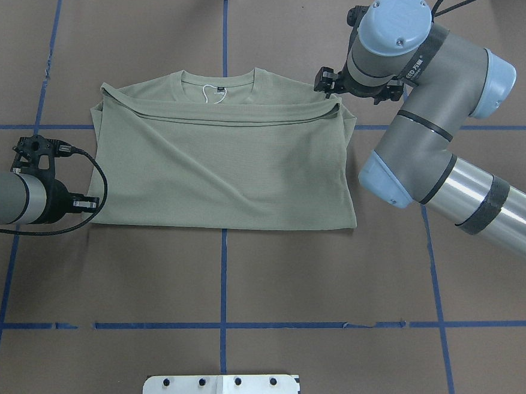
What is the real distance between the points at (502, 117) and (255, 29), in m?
0.585
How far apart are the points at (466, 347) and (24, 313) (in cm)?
79.9
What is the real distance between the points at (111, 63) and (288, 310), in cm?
65.5
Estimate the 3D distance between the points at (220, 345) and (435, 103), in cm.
52.7
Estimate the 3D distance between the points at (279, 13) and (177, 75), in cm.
30.3
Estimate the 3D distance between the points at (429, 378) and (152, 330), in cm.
49.4
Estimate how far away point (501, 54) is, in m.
0.974
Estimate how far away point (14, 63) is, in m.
0.945
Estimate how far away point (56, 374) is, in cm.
72.8
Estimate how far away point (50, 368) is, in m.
0.731
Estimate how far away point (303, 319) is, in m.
0.762
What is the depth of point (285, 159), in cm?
85.9
